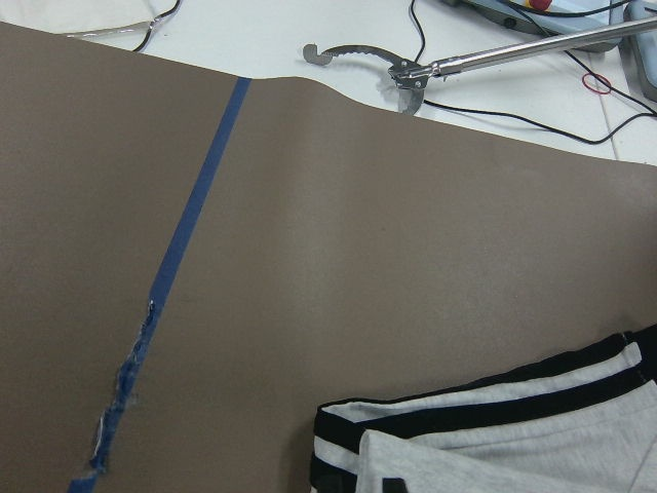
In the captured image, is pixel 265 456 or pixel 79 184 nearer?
pixel 265 456

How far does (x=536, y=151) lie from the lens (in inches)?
14.89

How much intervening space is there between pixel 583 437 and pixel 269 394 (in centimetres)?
16.8

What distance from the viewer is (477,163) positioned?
1.181 feet

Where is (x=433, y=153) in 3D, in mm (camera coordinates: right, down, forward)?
(79, -72, 359)

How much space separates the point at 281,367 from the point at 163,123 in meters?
0.192

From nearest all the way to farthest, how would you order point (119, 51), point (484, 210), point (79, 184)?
1. point (79, 184)
2. point (484, 210)
3. point (119, 51)

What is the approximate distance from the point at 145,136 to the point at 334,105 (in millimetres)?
140

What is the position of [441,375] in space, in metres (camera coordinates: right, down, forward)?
(0.062, 0.069, 0.263)

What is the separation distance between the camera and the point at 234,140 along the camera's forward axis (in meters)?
0.334

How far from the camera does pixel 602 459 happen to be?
0.249m

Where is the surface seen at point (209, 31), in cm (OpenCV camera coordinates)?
(-14.3, -26.1, 57.2)

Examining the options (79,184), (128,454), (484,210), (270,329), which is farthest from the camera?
(484,210)

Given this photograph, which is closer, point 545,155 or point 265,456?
point 265,456

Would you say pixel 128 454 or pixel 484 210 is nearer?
pixel 128 454

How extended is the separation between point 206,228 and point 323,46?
38.7cm

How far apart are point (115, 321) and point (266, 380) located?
0.280 ft

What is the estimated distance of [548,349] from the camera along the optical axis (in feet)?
0.927

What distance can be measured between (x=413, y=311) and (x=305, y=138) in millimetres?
149

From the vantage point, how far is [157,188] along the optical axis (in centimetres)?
30.2

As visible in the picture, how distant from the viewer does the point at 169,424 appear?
0.746ft

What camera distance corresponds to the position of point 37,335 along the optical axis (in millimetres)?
241

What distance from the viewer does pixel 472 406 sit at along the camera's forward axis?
0.255 metres
